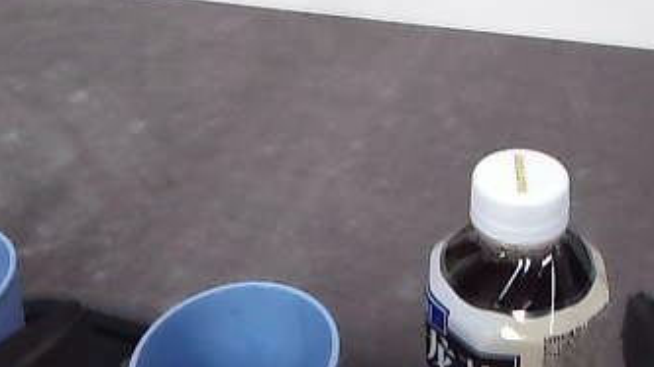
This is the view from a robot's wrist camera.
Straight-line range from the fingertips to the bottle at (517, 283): 164 millimeters.
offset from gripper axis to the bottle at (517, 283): 50 millimeters to the right, 78 millimeters down.
